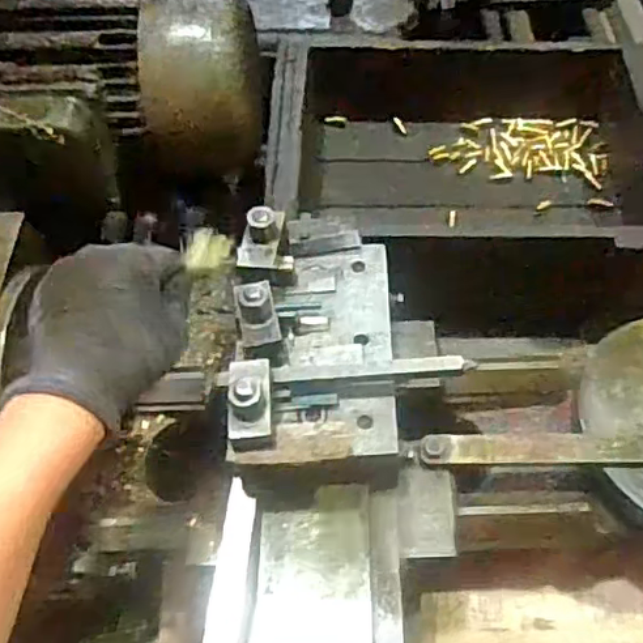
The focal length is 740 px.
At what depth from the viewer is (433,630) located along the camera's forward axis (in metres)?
0.579

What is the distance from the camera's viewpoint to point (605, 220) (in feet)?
2.566

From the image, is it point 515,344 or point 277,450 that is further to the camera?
point 515,344

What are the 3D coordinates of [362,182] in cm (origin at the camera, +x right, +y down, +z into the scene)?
(4.9, -16.2, 85.8)

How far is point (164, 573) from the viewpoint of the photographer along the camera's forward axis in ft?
2.005

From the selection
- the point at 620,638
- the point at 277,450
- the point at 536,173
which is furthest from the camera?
the point at 536,173

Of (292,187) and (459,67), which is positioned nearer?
(292,187)

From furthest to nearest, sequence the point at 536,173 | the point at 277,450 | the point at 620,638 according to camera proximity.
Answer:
1. the point at 536,173
2. the point at 620,638
3. the point at 277,450

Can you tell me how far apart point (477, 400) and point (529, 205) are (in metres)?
0.313

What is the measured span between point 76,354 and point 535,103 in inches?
27.54

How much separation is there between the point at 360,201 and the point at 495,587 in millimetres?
448

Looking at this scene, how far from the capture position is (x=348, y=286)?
55.4 cm

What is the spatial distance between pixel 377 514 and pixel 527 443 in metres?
0.117

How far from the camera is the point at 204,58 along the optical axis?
655mm

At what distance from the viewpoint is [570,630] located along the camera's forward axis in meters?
0.559

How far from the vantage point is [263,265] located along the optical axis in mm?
523

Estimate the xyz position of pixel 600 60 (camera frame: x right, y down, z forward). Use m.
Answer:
(0.325, -0.304, 0.842)

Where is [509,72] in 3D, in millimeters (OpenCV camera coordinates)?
(225, -298, 873)

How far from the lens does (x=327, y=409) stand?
0.492m

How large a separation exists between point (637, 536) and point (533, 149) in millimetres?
469

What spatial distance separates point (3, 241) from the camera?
461 mm

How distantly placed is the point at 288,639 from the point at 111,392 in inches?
7.74
